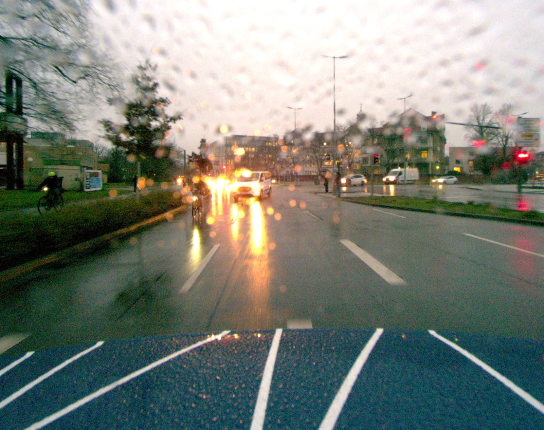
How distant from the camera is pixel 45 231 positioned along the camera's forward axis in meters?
6.94

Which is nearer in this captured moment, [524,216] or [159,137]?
[524,216]

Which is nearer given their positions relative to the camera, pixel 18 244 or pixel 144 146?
pixel 18 244

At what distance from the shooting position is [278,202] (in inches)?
729

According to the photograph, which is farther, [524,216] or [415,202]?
[415,202]

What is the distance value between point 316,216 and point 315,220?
979mm

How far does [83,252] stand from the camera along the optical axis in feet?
23.4

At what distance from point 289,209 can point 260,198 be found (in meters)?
6.21

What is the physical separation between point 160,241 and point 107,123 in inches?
251

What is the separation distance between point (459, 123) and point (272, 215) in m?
19.2

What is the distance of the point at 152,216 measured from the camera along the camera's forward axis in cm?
1200

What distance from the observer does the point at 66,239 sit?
276 inches

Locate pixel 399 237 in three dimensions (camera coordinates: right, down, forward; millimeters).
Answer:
(3291, 561, 7692)

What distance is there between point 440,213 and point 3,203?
2000 centimetres

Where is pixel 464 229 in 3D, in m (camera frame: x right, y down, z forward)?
(3.03, 0.22, 4.63)

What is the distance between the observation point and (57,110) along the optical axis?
575 inches

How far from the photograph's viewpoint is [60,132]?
1588 cm

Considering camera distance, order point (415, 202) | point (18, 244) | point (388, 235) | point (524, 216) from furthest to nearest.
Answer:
point (415, 202)
point (524, 216)
point (388, 235)
point (18, 244)

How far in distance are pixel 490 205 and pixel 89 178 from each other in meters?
27.4

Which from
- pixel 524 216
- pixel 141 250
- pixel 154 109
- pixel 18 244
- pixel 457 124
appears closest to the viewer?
pixel 18 244

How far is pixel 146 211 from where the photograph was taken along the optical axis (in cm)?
1124

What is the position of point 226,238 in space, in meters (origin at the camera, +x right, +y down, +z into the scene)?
(-1.23, 0.63, 8.43)

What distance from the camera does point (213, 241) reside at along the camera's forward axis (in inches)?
320
